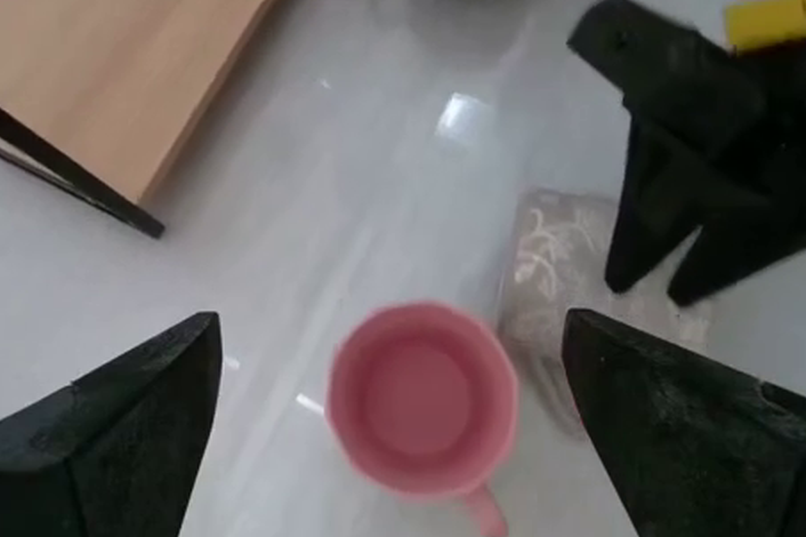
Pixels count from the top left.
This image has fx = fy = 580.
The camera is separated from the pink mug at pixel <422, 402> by 0.31 m.
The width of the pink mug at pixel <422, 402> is 0.09 m.
